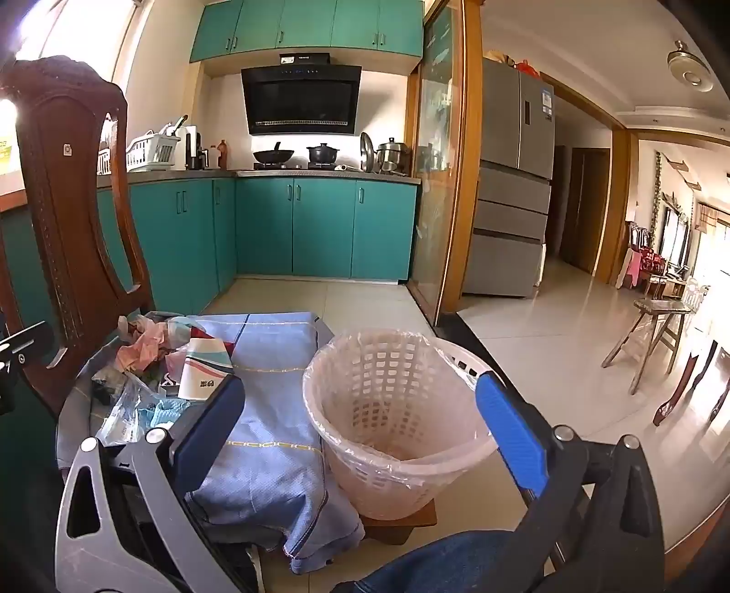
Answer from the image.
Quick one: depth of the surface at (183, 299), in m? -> 1.159 m
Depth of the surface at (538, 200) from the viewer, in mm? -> 1729 mm
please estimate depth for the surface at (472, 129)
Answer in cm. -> 122.4 cm
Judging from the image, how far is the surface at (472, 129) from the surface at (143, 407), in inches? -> 65.7 in
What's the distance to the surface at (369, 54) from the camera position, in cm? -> 154.6 cm
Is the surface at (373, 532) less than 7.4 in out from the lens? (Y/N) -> N
